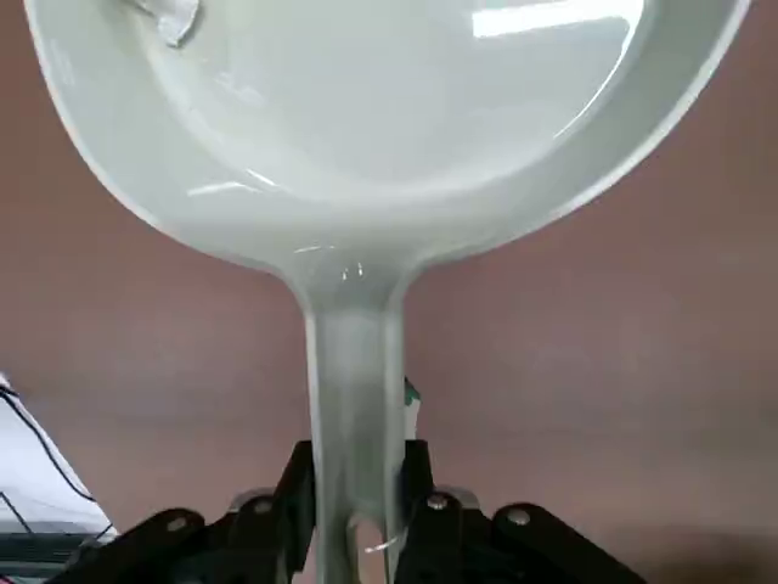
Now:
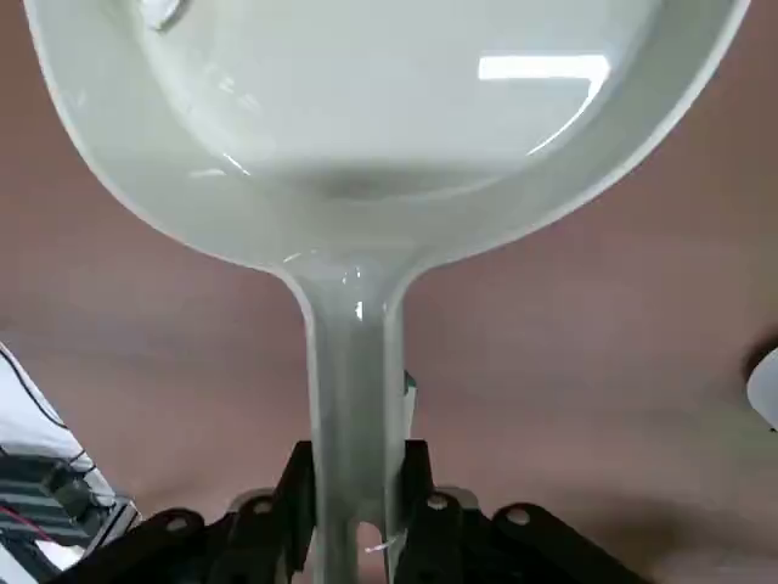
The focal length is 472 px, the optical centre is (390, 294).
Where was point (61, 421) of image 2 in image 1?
[88, 493]
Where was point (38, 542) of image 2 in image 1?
out of view
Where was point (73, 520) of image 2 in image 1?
out of view
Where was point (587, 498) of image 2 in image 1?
[645, 534]
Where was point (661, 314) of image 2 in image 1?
[701, 324]
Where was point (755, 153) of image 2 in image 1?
out of view
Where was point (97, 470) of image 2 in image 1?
hidden
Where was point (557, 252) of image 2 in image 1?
[585, 270]
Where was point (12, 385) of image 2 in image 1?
[38, 457]
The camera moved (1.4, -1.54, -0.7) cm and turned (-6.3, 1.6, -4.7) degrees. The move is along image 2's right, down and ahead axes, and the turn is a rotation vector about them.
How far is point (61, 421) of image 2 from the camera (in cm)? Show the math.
Same point in image 1: (88, 493)
Lens distortion: small
With the camera's turn undone = (88, 493) rotated by (6.3, -1.6, 4.7) degrees = (68, 412)
Shift in y = 412 - 421 = -9 px, too small to triangulate
Depth ≈ 77.4 cm
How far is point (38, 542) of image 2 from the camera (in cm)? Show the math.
Same point in image 1: out of view, so can't triangulate
Depth ≈ 103.0 cm
